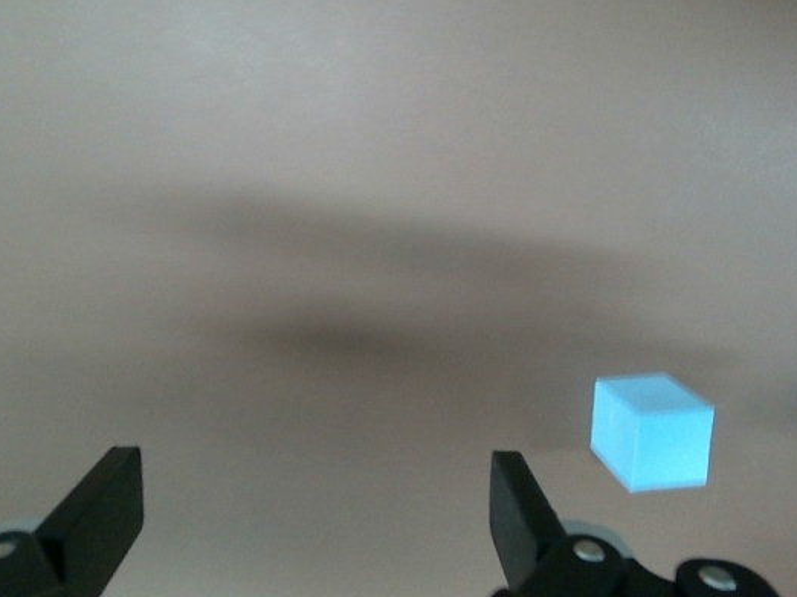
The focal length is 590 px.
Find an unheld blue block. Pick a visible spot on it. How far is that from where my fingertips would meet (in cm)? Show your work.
Where the fingertips would meet: at (318, 460), depth ≈ 16.4 cm
Unheld blue block: at (651, 422), depth ≈ 39.1 cm
Forward = object depth − fingertip depth = 39.1 − 16.4 = 22.7 cm
Right of the fingertips ≈ 20.7 cm
Down from the fingertips ≈ 6.1 cm
Distance = √(forward² + right² + down²) = √(22.7² + 20.7² + 6.1²) = 31.3 cm
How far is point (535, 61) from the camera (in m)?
0.42
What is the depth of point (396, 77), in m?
0.41
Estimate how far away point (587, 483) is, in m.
0.50
